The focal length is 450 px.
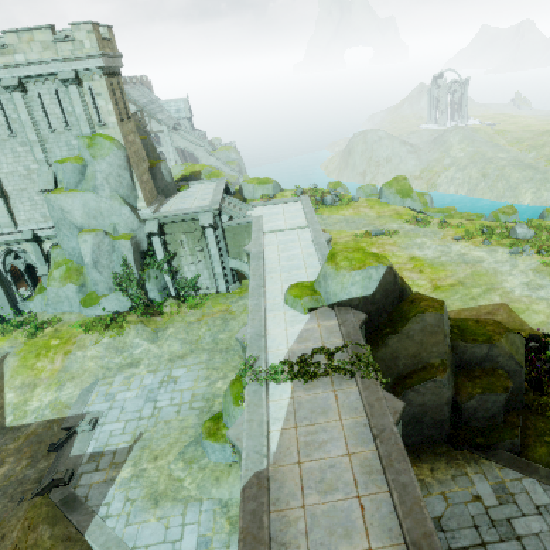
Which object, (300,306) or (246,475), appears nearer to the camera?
(246,475)

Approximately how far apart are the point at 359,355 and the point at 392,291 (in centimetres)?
479

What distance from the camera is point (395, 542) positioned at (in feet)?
30.4

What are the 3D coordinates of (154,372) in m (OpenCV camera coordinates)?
(-6.35, 5.28, 25.02)

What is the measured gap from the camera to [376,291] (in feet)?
59.2

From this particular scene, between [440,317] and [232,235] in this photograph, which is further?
[232,235]

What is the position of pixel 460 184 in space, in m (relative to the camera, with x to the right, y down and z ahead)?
(29.19, -14.15, 68.68)

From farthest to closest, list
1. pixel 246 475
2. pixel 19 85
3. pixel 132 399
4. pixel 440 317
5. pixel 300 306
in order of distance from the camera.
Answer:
pixel 19 85, pixel 132 399, pixel 300 306, pixel 440 317, pixel 246 475

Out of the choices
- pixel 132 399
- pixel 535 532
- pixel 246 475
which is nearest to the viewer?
pixel 246 475

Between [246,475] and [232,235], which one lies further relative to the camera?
[232,235]

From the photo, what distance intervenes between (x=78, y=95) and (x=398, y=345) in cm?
2297

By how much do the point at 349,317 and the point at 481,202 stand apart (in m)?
56.2

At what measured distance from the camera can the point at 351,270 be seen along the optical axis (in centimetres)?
1779

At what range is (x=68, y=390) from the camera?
2461 centimetres

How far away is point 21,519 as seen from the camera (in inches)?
725

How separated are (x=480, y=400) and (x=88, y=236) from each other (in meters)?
23.0

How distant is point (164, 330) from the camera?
28889mm

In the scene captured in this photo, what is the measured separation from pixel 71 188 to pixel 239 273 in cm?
1245

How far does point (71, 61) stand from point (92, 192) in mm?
7187

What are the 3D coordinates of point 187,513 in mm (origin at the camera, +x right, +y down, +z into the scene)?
(-3086, 8629, 16496)

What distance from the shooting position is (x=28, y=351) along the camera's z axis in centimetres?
2739

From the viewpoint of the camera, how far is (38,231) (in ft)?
99.2

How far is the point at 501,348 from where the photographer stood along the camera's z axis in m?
17.4
